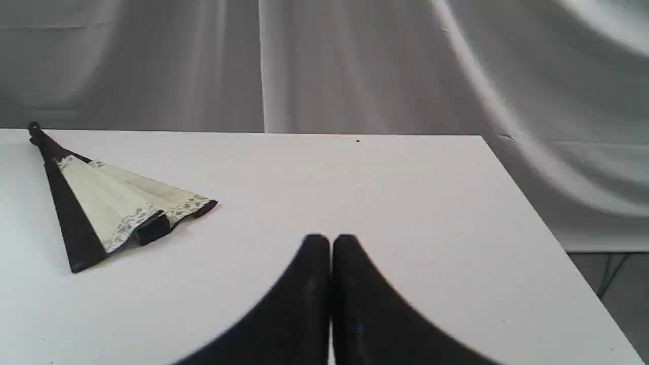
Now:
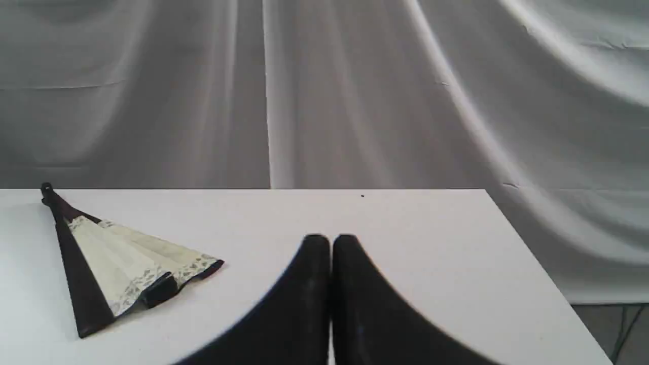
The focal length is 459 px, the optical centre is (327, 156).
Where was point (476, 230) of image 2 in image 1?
[473, 176]
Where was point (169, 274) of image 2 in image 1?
[161, 212]
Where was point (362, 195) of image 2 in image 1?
[357, 141]
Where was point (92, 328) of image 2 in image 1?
[85, 263]
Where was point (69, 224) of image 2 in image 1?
[58, 163]
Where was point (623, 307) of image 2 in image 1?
[609, 255]
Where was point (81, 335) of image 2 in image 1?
[73, 270]
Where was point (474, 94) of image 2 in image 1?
[475, 42]
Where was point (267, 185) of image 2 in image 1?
[261, 128]
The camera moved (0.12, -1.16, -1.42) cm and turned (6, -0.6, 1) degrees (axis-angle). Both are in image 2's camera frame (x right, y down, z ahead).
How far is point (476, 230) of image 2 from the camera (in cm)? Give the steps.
Same point in image 1: (473, 176)
Lens distortion: small
Without the rotation = (473, 176) rotated by (-6, 0.6, -1) degrees = (481, 222)
Disparity in y = 222 - 230 = -8 px, too small to triangulate
Depth ~ 59.1 cm
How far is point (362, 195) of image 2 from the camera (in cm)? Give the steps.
Same point in image 1: (357, 141)
Lens distortion: small
Without the rotation = (357, 141) rotated by (-6, 0.6, -1) degrees = (362, 189)
Disparity in y = 189 - 195 = -6 px, too small to triangulate
Depth ~ 68.7 cm
